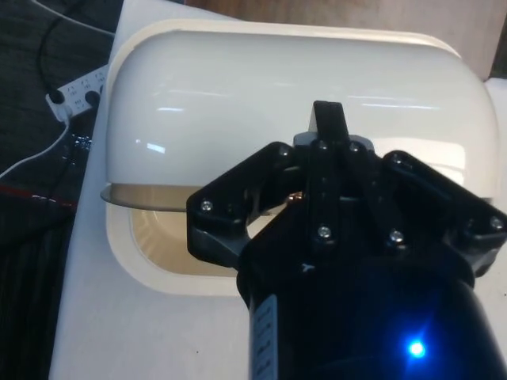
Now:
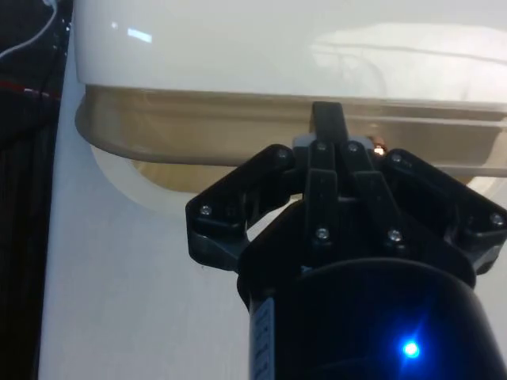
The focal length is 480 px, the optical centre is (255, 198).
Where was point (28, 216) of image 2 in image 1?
[26, 316]
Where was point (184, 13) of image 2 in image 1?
[189, 133]
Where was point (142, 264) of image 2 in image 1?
[141, 349]
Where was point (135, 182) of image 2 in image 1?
[142, 265]
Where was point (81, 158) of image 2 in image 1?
[92, 251]
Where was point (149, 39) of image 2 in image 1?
[164, 150]
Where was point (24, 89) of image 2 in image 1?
[32, 196]
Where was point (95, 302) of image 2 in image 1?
out of view
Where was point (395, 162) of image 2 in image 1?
on the gripper
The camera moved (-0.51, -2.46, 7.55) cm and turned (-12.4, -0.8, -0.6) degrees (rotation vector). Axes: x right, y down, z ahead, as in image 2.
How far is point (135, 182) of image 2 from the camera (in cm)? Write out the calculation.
In image 1: (142, 265)
Lens distortion: small
Without the rotation = (142, 265) rotated by (12.4, 0.8, 0.6) degrees = (150, 159)
Shift in y = 159 - 182 = -23 px
Pixels from centre = 159 - 198 = -39 px
Depth = (focal length * move down - pixels from centre * move ahead) / shift = (480 * (-2.46) - (-39) * 7.55) / (-23) = (-1180.8 - (-294.45)) / (-23) = -886.35 / (-23) = 38.5 cm
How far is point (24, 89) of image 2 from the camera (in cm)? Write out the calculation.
In image 1: (32, 196)
Lens distortion: small
Without the rotation = (32, 196) rotated by (12.4, 0.8, 0.6) degrees = (35, 88)
Shift in x = 35 - 24 = 11 px
Pixels from centre = 35 - 255 = -220 px
Depth = (focal length * move right - pixels from centre * move ahead) / shift = (480 * (-0.51) - (-220) * 7.55) / 11 = (-244.8 - (-1661)) / 11 = 1416.2 / 11 = 128.7 cm
